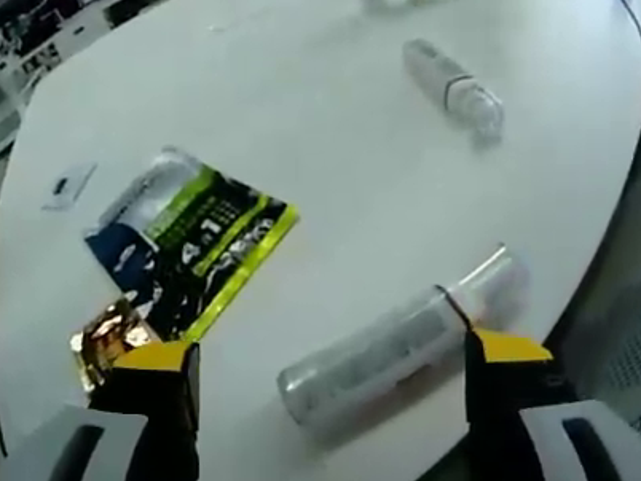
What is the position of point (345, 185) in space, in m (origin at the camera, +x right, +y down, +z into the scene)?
(0.016, -0.036, 0.219)

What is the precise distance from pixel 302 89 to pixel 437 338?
0.25 m

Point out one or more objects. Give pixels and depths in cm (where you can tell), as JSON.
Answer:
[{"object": "silvery bottle", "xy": [394, 352], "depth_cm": 13.0}, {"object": "white table", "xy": [295, 89], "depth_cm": 29.5}, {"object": "clear bottle", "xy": [453, 86]}, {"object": "small card", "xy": [70, 185], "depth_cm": 29.0}, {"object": "gold packet", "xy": [112, 338], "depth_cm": 18.4}]

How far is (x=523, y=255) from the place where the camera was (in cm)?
16.6

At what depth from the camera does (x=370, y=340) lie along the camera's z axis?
13.4 cm

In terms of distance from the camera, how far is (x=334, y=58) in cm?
32.1

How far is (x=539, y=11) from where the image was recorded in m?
0.34

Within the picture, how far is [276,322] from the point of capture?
6.94 inches

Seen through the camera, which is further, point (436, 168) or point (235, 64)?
point (235, 64)

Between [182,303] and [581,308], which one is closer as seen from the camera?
[581,308]

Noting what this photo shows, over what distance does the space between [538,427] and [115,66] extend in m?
0.71

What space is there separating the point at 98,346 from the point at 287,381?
0.469 feet

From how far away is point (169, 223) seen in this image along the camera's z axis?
8.91 inches

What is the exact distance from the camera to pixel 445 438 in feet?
0.42

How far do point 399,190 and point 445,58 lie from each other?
13.2 centimetres

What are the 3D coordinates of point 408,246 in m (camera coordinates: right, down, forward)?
(0.049, 0.004, 0.186)

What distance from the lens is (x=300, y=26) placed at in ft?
1.29

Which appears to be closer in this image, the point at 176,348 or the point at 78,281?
the point at 176,348
